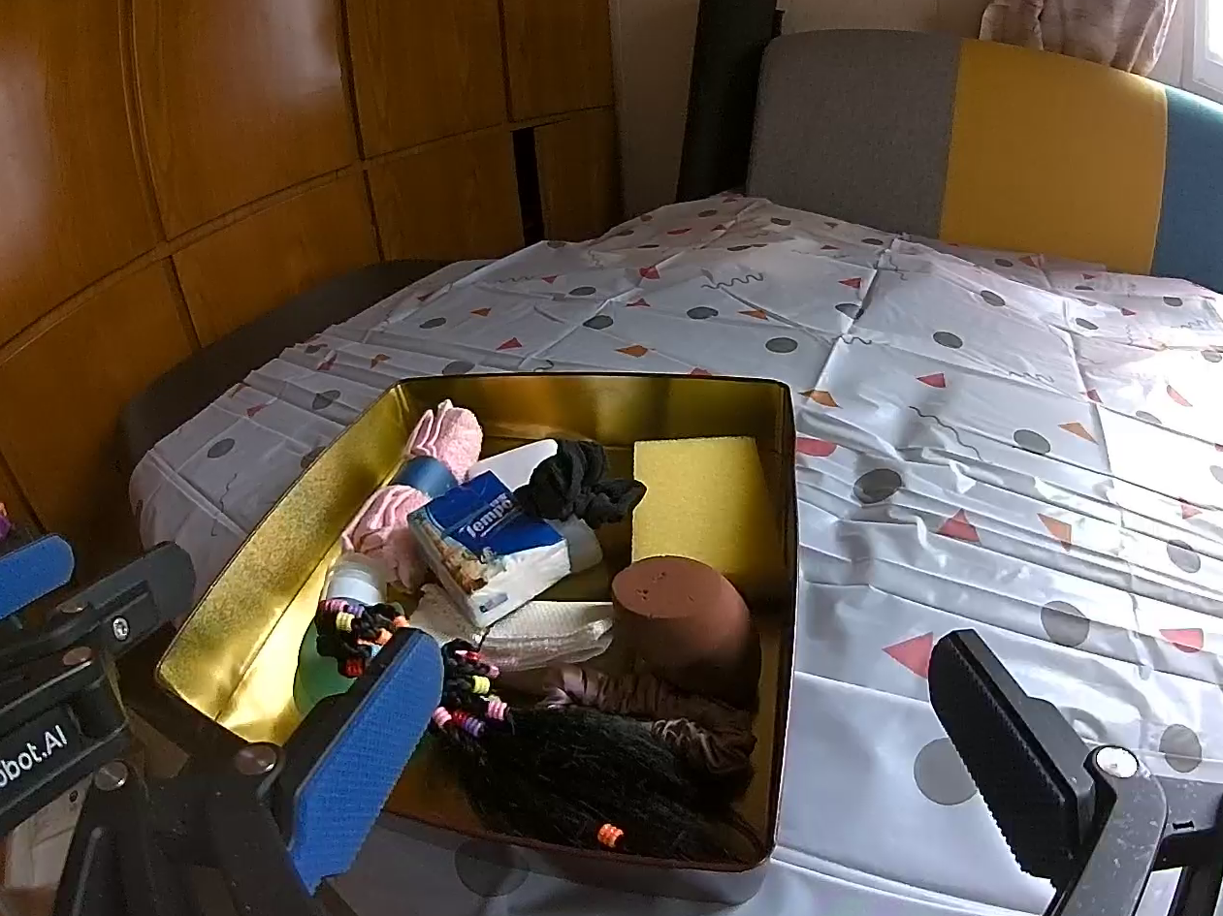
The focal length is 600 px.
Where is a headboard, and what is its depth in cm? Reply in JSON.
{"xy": [928, 134], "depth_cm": 84.1}
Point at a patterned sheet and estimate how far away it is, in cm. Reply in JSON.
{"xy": [1116, 475], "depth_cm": 35.5}
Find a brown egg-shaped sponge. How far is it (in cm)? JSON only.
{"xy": [680, 611], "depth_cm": 22.0}
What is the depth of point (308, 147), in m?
0.740
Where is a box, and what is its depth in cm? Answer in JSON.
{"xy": [228, 663], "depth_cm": 23.1}
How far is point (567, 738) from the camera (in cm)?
19.2
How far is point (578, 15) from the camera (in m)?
1.134
